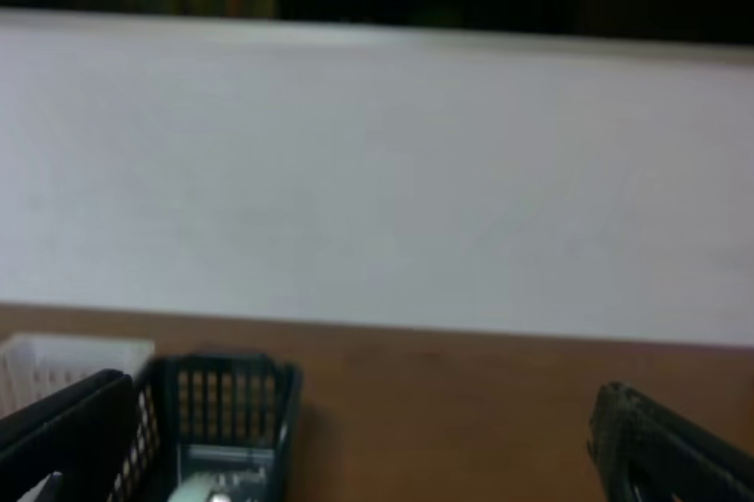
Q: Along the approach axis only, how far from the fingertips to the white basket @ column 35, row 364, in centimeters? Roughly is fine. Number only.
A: 24
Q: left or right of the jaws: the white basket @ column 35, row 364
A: left
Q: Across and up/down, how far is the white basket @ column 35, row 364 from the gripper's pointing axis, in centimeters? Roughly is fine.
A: 27 to the left and 19 down
